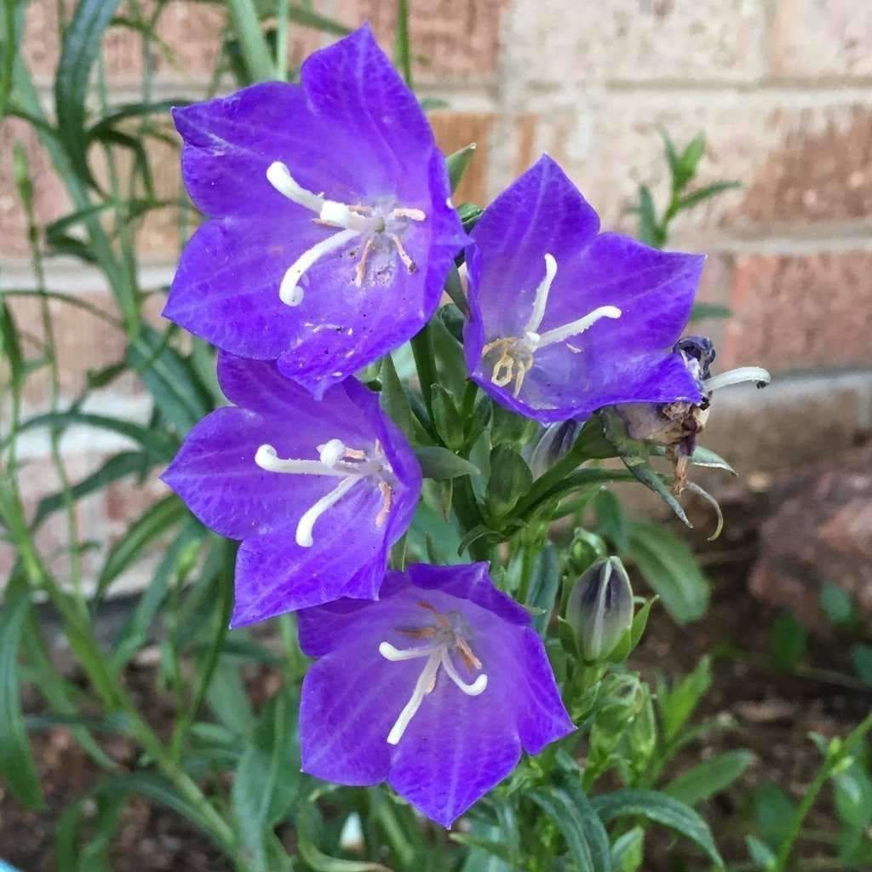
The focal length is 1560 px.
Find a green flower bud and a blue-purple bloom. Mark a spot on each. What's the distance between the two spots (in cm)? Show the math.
Green flower bud: pixel (601, 608), depth ≈ 20.9 cm
Blue-purple bloom: pixel (316, 217), depth ≈ 20.8 cm
Gap across the image ≈ 6.4 cm
Depth gap = 20.9 - 20.8 = 0.1 cm
Straight-line distance = sqrt(gap across the image^2 + depth gap^2) = sqrt(6.4^2 + 0.1^2) = 6.4 cm
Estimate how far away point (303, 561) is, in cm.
19.7
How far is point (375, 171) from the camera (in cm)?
20.4
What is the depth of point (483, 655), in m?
0.212
